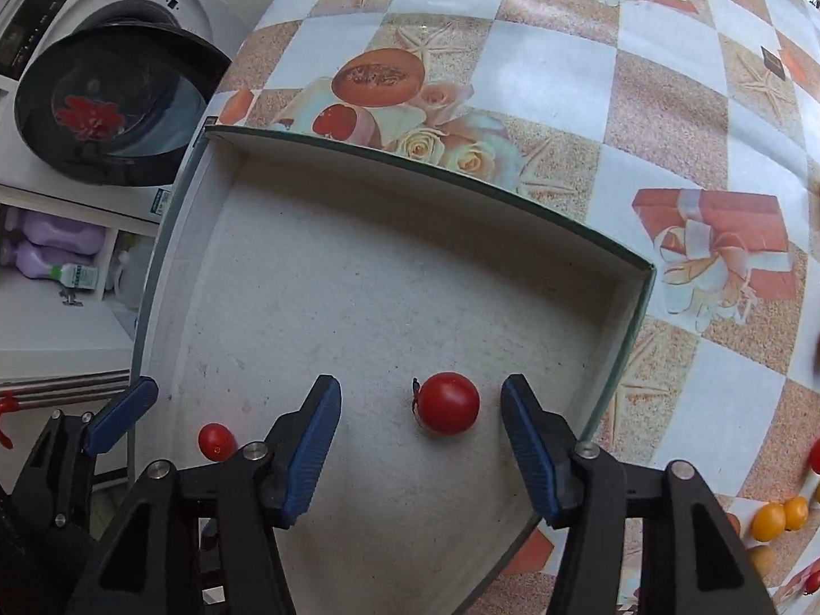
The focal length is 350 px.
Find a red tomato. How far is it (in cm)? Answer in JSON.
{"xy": [445, 403], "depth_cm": 12.0}
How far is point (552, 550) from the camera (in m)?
0.119
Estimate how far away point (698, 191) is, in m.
0.111
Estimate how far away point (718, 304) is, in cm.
10.7
